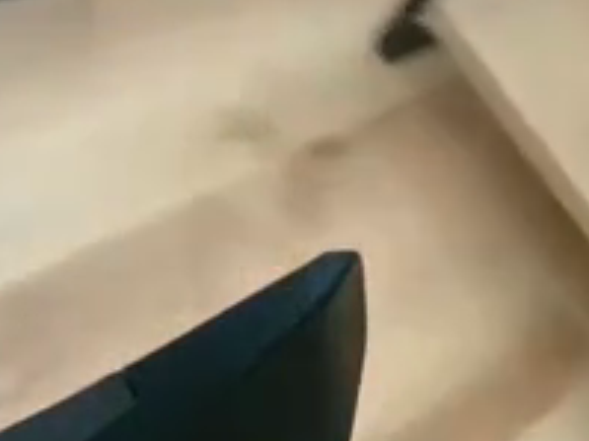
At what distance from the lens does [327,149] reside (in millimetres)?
369

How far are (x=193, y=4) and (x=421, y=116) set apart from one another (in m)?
0.098

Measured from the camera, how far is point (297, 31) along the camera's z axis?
0.387 m

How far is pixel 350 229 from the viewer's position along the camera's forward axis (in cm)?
35.7

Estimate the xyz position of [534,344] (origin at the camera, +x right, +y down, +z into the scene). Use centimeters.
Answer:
(9.0, 4.8, 36.0)

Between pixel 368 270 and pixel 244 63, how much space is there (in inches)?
3.60

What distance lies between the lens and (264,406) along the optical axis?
0.267ft

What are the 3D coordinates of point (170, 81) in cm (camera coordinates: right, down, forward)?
(-4.3, -5.0, 35.9)

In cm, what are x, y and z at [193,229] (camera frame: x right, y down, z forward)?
(-3.1, 0.2, 33.8)

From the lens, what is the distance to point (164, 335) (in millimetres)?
320

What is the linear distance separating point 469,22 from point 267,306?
0.287 meters

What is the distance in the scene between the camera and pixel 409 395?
0.336 meters

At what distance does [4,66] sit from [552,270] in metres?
0.210

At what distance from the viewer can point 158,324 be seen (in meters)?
0.321

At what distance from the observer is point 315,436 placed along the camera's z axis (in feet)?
0.306

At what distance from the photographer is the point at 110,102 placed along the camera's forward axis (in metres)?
0.348
